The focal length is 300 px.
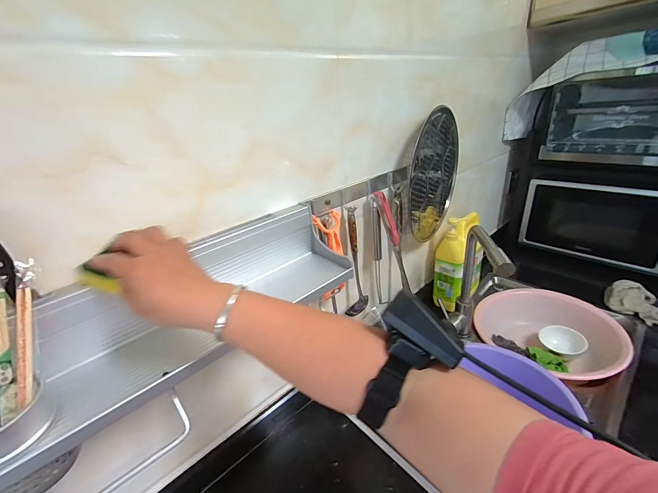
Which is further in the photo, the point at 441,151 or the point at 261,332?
the point at 441,151

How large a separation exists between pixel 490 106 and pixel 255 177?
2.801ft

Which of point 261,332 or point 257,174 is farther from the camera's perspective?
point 257,174

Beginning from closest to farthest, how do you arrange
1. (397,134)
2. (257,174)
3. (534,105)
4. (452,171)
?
1. (257,174)
2. (397,134)
3. (452,171)
4. (534,105)

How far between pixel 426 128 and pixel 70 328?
699 millimetres

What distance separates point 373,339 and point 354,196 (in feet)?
1.382

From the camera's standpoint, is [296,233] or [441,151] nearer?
[296,233]

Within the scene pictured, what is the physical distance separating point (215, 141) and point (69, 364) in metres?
0.318

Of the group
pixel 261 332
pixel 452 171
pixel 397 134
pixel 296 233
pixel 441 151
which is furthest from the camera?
pixel 452 171

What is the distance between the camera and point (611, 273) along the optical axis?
95.3 cm

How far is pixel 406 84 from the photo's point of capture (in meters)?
0.611

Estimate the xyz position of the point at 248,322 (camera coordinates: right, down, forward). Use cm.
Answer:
(-7.4, 7.0, 27.6)

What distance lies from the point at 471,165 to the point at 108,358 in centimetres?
112.8

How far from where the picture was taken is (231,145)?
416 millimetres

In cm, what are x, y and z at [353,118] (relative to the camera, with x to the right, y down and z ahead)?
(4.5, -23.9, 56.1)

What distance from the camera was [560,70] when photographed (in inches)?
34.65

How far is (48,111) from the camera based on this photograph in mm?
294

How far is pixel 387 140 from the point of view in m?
0.638

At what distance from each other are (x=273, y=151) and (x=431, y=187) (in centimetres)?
45.6

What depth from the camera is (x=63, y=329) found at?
0.342 metres

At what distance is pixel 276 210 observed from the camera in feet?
1.599

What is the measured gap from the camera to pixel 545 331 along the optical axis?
87.0 cm

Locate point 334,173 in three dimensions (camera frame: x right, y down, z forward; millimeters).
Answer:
(11, -139, 566)
